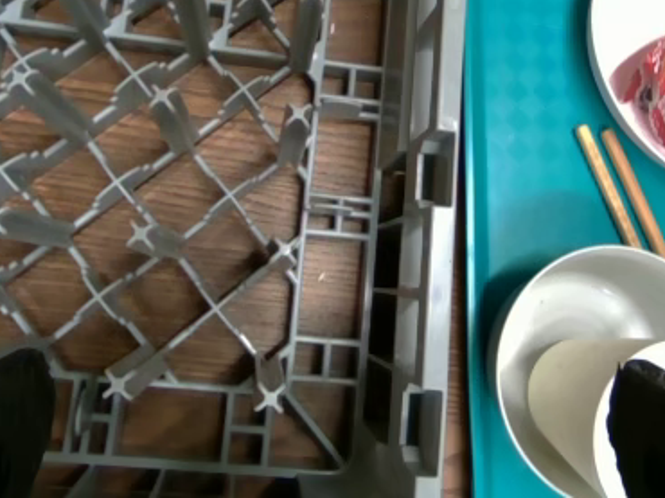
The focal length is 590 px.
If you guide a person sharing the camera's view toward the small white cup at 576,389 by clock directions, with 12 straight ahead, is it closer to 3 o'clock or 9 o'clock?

3 o'clock.

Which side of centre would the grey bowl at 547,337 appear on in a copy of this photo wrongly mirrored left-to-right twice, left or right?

Right.

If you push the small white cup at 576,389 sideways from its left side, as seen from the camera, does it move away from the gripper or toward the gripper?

Away from the gripper.

